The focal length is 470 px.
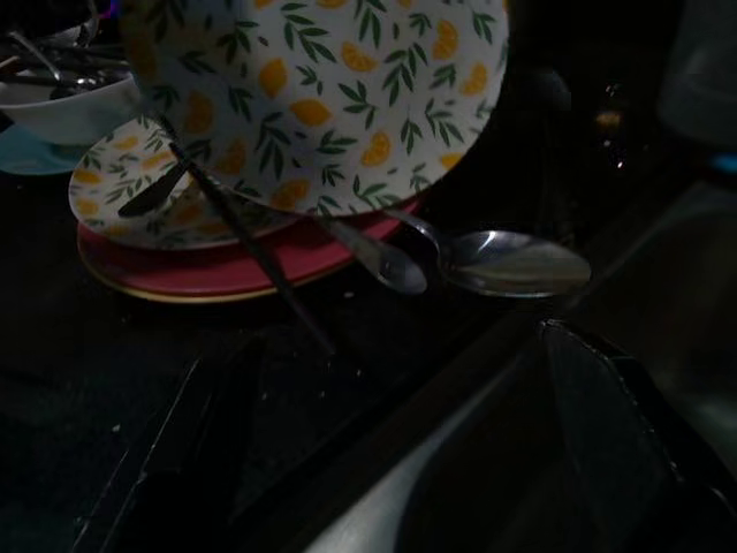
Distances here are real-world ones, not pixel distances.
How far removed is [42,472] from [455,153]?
0.761ft

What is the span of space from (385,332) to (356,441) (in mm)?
50

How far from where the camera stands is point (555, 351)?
102 millimetres

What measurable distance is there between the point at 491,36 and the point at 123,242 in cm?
22.6

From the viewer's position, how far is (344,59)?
241mm

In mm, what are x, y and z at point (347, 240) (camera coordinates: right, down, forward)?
(-9, -13, 226)

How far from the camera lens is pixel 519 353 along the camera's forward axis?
21.6 centimetres

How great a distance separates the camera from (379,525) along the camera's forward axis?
0.559 feet

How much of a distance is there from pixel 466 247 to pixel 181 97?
15.3 cm

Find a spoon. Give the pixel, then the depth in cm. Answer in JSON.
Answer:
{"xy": [513, 263], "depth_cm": 20.2}

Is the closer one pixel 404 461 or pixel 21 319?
pixel 404 461

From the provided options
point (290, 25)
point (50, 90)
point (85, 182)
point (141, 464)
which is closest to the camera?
point (141, 464)

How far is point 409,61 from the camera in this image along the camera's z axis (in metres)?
0.250

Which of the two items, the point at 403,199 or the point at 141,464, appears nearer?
the point at 141,464

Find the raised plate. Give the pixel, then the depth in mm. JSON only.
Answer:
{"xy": [334, 104], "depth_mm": 243}

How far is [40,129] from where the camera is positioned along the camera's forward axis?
34.9cm

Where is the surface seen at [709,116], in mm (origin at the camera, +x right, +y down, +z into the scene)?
(210, -90, 281)

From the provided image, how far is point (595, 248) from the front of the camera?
9.87 inches

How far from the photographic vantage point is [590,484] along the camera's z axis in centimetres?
8.3
